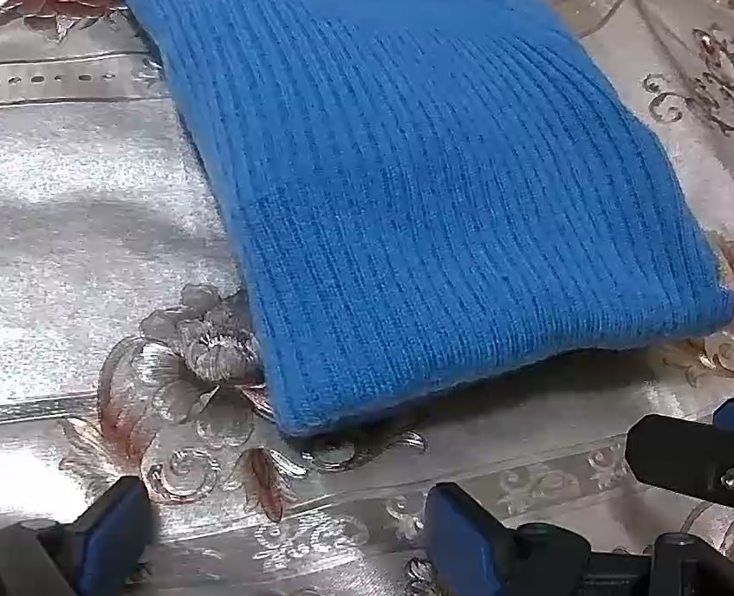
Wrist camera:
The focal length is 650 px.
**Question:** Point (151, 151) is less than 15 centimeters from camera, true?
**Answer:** No.

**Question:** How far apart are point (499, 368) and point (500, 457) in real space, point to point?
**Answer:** About 3 centimeters, straight-line.

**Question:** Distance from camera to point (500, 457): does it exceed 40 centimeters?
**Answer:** No.

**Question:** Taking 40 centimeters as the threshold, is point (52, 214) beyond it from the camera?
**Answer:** No.

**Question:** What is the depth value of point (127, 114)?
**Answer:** Depth: 24 centimeters.

